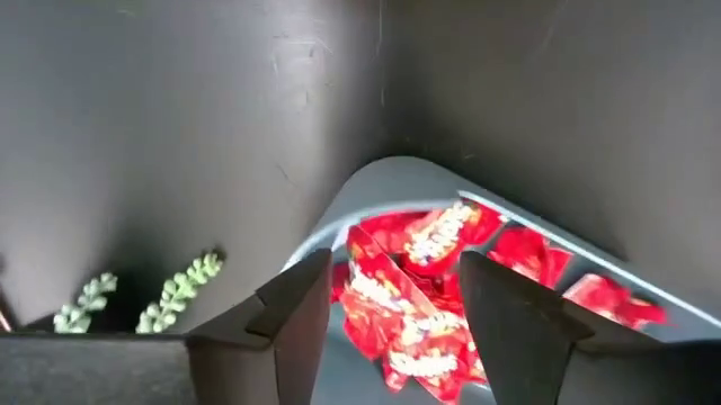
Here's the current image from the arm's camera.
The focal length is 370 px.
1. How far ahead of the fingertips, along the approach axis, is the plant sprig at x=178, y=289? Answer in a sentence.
The plant sprig at x=178, y=289 is 14.7 centimetres ahead.
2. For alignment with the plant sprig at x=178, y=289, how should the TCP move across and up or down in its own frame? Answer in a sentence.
Move the gripper 15.6 centimetres to the left and 10.3 centimetres down.
